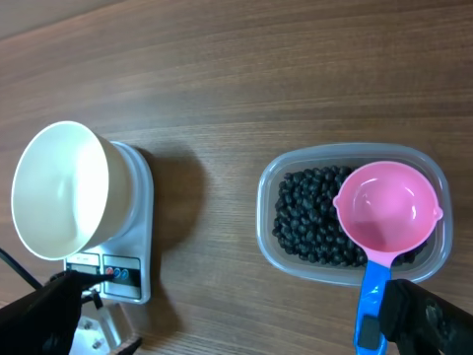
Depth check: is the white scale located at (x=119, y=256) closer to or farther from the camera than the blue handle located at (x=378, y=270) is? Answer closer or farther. farther
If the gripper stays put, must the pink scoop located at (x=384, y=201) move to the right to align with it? no
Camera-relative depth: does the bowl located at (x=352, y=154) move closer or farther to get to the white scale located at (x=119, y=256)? farther
